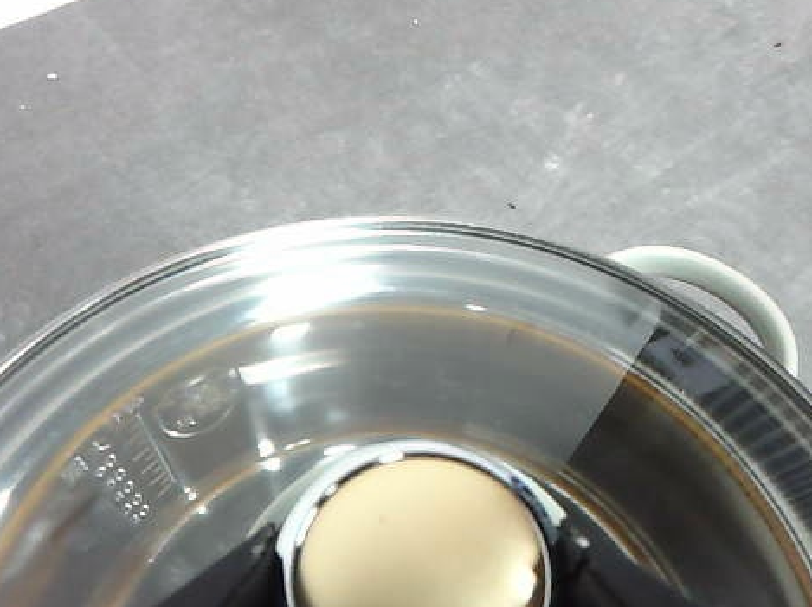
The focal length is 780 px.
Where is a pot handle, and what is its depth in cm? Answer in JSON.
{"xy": [719, 284], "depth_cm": 24.6}
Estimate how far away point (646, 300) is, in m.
0.217
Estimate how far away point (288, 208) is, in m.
0.410
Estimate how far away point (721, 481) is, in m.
0.216
